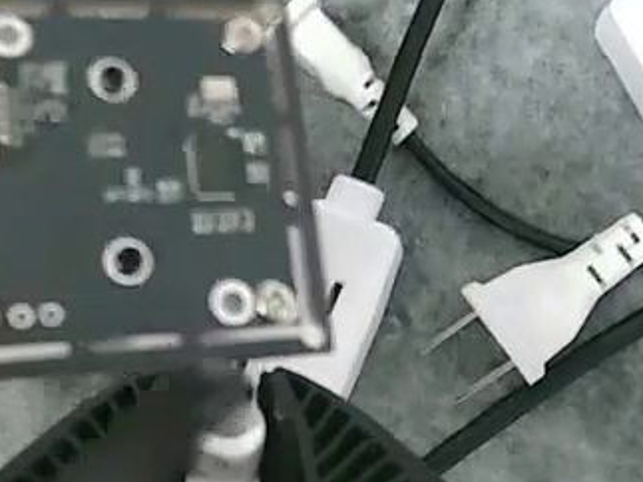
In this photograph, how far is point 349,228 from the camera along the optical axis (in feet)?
0.609

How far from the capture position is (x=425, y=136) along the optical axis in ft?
0.681

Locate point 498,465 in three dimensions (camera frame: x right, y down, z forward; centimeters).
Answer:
(3.8, 4.8, 19.4)

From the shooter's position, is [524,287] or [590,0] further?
[590,0]

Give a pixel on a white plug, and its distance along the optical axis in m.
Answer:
(353, 265), 0.183 m

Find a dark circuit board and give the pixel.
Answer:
[110,178]

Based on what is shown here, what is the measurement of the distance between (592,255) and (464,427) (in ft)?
0.148

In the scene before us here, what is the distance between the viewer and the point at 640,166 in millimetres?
201

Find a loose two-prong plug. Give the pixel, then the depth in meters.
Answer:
(536,311), 0.187 meters

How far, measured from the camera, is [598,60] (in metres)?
0.206

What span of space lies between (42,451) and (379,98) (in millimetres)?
122

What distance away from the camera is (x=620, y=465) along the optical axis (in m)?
0.191

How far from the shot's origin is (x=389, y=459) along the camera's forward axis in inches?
4.26

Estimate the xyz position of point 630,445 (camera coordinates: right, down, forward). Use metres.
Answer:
(0.065, 0.043, 0.192)

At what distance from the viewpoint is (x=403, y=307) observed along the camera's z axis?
202mm

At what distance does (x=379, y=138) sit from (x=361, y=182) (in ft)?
0.037

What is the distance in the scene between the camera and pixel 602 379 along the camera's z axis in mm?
195

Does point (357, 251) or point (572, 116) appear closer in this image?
point (357, 251)

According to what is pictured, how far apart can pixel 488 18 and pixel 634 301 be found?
72 millimetres
